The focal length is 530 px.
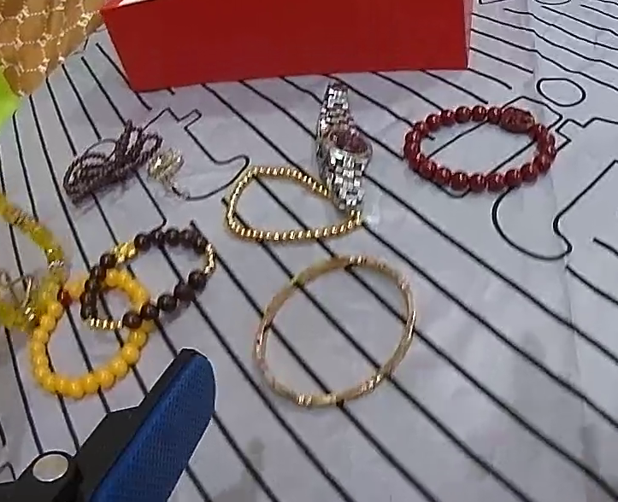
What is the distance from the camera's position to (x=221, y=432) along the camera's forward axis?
0.18m

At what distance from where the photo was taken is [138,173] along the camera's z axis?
0.28 metres

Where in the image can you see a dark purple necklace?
(110, 165)

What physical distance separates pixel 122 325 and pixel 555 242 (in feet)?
0.58

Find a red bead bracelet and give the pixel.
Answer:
(478, 146)

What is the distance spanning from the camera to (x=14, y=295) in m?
0.25

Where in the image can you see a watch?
[342, 155]

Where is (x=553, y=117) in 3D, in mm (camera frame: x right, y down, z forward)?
(116, -64, 230)

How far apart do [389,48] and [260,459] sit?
8.54 inches

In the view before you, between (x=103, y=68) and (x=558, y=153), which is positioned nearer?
(x=558, y=153)

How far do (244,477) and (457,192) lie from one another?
142 mm

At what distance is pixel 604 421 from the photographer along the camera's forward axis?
14.0 cm

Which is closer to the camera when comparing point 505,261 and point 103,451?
point 103,451

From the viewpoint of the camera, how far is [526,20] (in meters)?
0.29

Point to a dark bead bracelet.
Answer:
(150,276)

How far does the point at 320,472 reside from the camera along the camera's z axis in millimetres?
158

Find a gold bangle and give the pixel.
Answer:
(337, 338)

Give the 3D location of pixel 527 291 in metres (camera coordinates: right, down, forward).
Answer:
(0.077, 0.015, 0.178)

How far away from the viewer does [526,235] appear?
19.3 cm

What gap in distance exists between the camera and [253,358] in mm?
192

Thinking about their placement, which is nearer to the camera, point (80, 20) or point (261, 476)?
point (261, 476)

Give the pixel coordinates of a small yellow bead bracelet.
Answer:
(85, 347)

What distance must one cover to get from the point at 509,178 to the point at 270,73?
165 millimetres
